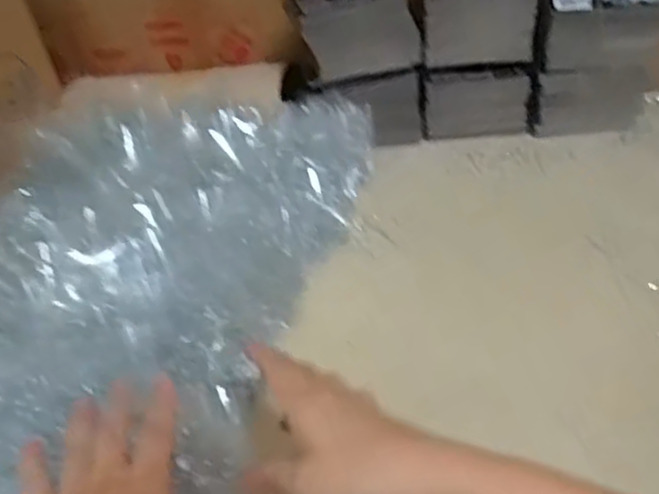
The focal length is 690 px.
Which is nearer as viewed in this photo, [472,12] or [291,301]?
[291,301]

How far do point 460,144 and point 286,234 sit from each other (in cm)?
25.5

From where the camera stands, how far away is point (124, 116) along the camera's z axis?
708mm

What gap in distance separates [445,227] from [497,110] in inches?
6.33

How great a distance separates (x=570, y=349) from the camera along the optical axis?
52.1 cm

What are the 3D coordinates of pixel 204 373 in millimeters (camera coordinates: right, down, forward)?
(-80, 85, 451)

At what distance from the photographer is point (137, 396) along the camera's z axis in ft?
1.333

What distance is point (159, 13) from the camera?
782 millimetres

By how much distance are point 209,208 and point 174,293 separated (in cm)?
10.5

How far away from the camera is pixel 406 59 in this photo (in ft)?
2.224

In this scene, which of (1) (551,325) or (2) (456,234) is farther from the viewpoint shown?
(2) (456,234)

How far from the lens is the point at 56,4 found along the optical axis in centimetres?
77.8

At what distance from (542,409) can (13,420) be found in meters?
0.360

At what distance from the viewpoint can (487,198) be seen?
2.136 ft

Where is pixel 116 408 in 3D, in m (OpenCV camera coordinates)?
(-0.122, 0.095, 0.398)

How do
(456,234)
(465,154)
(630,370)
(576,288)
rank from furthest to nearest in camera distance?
1. (465,154)
2. (456,234)
3. (576,288)
4. (630,370)

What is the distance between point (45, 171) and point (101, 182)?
0.052m

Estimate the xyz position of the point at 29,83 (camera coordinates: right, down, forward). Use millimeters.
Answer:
(-290, -154, 722)

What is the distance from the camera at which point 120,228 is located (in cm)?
58.3

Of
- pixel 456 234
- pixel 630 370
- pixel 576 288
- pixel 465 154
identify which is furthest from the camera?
pixel 465 154

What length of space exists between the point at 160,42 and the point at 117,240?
31.5cm

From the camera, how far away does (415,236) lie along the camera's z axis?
2.038 ft

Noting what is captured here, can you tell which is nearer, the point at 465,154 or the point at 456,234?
the point at 456,234
